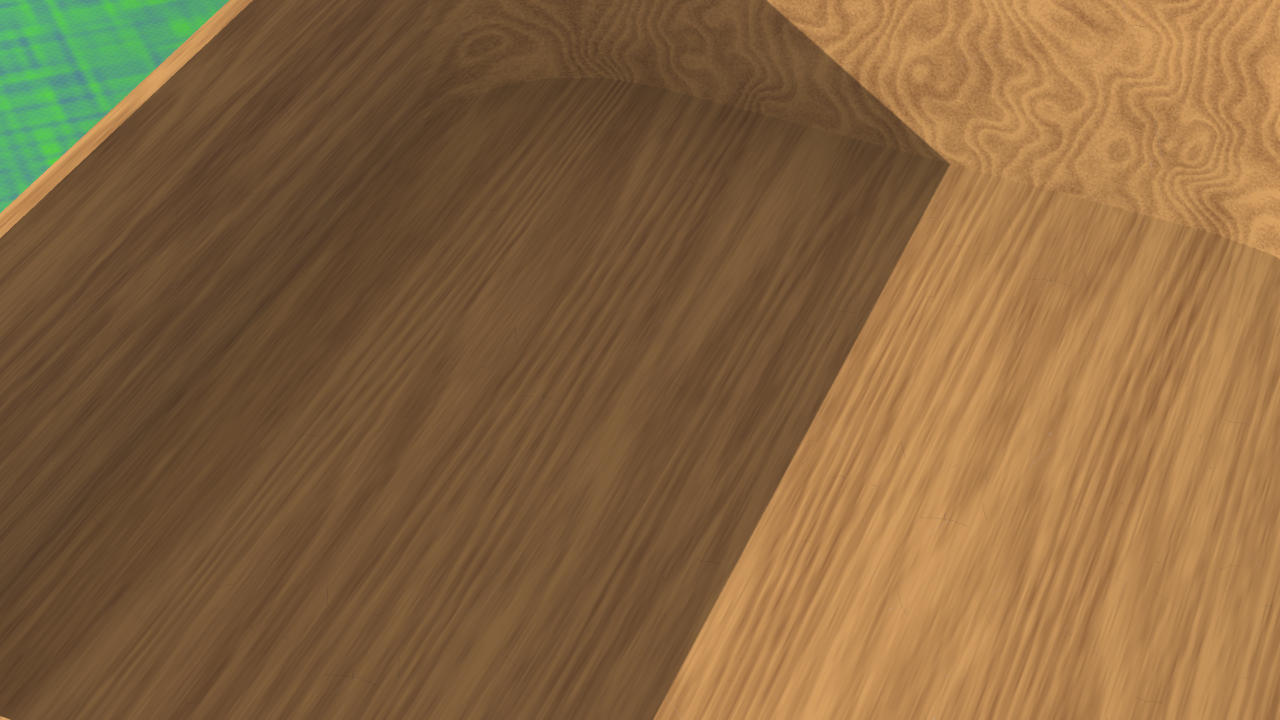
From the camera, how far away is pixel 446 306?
0.406 meters

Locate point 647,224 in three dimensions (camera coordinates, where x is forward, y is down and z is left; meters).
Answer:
(0.428, -0.024, -0.001)

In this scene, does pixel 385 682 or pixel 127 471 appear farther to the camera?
pixel 127 471

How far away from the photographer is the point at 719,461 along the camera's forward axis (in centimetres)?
37.9

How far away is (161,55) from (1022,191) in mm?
169

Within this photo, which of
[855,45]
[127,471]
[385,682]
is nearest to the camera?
[385,682]

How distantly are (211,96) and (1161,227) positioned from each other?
0.178 m

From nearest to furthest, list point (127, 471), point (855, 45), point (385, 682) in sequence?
point (385, 682) → point (127, 471) → point (855, 45)

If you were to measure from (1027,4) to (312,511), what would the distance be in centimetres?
15.8

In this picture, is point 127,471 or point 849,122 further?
point 849,122

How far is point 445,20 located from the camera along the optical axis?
440 mm

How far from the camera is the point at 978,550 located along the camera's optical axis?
0.367m

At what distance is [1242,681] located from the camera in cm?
34.8

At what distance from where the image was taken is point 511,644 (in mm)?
346

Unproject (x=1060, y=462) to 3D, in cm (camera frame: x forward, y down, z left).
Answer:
(38.4, 1.7, -6.8)

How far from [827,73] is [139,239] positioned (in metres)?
0.149

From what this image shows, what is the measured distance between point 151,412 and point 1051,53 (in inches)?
6.76

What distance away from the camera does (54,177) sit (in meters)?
0.327

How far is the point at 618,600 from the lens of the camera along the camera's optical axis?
0.354 m

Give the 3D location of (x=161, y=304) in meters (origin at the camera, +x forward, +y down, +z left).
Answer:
(0.366, -0.009, 0.073)

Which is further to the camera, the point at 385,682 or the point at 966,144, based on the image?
the point at 966,144

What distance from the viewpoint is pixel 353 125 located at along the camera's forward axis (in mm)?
417

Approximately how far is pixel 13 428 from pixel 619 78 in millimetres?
168
